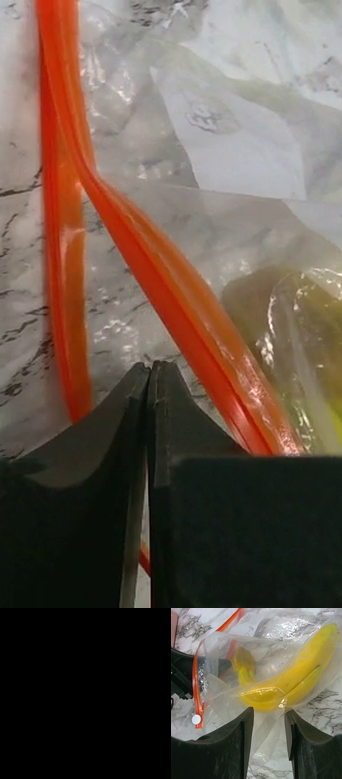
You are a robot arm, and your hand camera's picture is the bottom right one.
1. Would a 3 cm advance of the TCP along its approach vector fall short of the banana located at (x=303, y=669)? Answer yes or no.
Yes
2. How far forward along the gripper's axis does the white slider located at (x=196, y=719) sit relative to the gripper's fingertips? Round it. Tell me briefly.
Estimated 3 cm.
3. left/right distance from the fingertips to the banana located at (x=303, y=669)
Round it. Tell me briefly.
Probably 4 cm to the right.
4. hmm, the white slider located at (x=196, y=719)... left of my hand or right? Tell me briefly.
Left!
